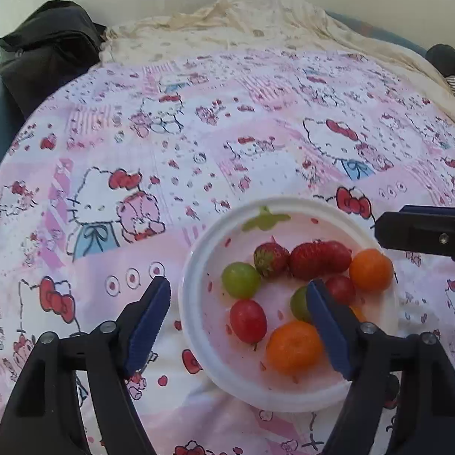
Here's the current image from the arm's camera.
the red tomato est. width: 29 mm
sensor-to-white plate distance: 179 mm
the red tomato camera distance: 163 mm
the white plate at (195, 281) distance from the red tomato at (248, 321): 53 mm
